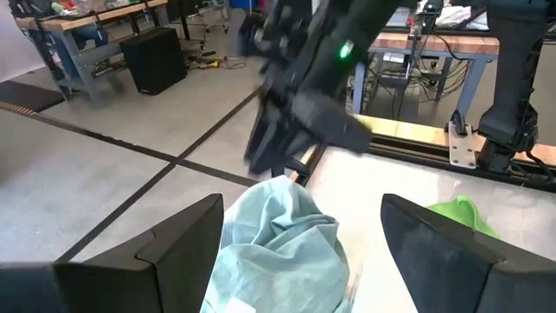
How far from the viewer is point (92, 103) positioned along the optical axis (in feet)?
10.185

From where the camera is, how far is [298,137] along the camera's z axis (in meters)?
0.239

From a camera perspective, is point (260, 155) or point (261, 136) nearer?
point (260, 155)

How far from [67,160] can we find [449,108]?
325.8 centimetres

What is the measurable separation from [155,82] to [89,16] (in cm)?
81.2

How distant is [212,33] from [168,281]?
5333 mm

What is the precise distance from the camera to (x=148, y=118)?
108.01 inches

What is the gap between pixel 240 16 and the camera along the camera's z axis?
0.192 m

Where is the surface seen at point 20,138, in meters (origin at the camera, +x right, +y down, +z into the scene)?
(-2.425, -0.189, 2.604)

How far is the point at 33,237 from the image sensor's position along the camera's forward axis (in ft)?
5.510

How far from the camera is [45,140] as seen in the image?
255.0 cm

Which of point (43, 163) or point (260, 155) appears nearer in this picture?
point (260, 155)

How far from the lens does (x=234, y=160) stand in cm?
214.5

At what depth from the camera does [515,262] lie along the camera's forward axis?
0.059 meters

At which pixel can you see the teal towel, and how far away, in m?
(278,252), 0.325 m

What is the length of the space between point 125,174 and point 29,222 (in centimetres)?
61.4

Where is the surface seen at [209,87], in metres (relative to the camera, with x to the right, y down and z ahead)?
(-0.804, -0.823, 3.235)

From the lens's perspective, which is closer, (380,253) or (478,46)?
(380,253)
